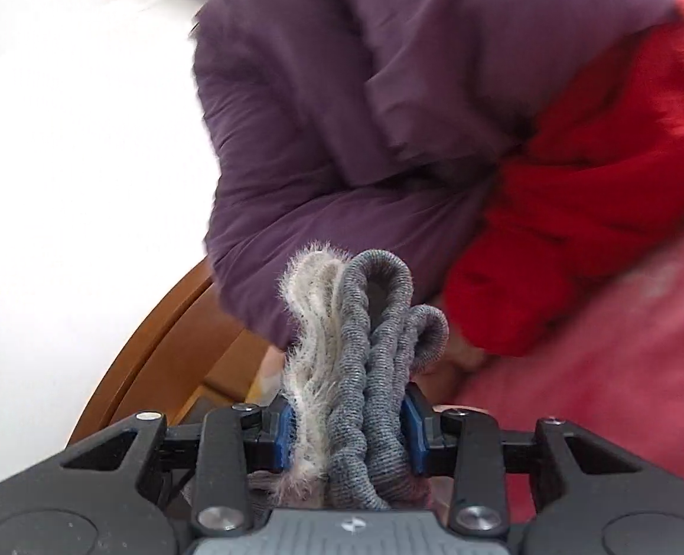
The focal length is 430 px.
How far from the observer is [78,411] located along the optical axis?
3.143 feet

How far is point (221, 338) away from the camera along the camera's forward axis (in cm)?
112.9

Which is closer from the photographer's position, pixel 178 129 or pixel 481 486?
pixel 481 486

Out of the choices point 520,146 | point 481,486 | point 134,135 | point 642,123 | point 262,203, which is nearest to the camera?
point 481,486

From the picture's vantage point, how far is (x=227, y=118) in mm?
603

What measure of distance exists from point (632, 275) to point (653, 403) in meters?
0.15

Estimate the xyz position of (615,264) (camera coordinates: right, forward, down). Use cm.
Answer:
(23.6, 32.7, -1.2)

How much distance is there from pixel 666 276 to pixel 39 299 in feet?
4.54

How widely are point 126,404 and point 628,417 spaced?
1071 millimetres

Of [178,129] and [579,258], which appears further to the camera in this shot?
[178,129]

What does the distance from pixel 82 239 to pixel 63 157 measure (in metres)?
0.38

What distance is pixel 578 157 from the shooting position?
0.35 m

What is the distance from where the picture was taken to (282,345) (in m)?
0.62

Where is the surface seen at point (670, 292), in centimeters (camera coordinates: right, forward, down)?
(24.4, 26.1, 1.0)

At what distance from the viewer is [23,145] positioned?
49.65 inches

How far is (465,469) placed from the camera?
72 millimetres

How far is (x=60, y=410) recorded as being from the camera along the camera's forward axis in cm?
93.9

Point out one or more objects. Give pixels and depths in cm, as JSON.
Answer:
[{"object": "pink flowered blanket", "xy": [680, 361], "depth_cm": 21.2}, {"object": "red garment", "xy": [609, 196], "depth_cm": 31.1}, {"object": "big purple quilted coat", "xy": [384, 66], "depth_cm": 40.6}]
